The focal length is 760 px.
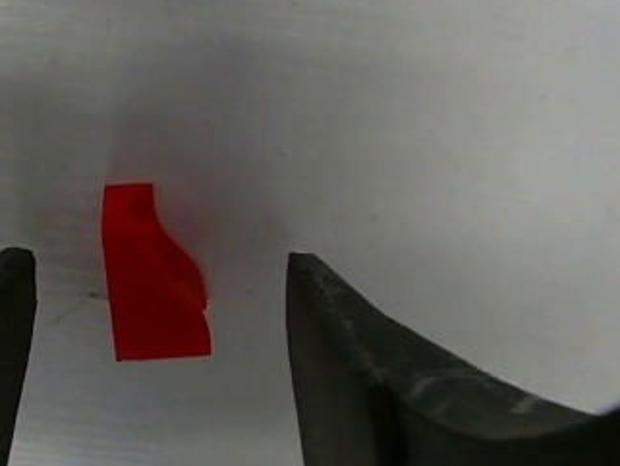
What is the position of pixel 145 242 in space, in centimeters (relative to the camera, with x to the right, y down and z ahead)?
(-3.0, 0.2, 13.8)

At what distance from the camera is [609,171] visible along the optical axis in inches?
6.39

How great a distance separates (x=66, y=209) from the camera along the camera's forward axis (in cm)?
14.4

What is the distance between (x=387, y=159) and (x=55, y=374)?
87 mm

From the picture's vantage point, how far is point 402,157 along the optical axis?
0.497 feet

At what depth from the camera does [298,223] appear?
155mm

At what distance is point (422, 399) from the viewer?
0.08 m

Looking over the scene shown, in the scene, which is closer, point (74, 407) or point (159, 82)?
point (159, 82)

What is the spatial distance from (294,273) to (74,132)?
0.05m

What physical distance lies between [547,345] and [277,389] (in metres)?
0.06

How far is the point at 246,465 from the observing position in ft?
0.63

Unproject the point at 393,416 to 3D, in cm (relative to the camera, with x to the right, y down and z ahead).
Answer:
(0.8, 1.7, 7.5)

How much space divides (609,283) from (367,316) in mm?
90

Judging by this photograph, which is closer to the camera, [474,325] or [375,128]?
[375,128]

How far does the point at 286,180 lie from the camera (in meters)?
0.15

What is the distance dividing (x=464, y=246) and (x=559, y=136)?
0.095ft

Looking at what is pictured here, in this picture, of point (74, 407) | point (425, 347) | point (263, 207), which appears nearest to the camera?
point (425, 347)

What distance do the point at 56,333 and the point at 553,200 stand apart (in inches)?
4.23

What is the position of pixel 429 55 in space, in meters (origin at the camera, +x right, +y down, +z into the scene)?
(0.021, -0.032, 0.140)

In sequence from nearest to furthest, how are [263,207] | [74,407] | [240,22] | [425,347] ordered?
[425,347] < [240,22] < [263,207] < [74,407]

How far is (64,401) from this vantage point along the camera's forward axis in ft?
0.56

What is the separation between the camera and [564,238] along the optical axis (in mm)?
170

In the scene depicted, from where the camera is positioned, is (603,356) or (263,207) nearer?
(263,207)
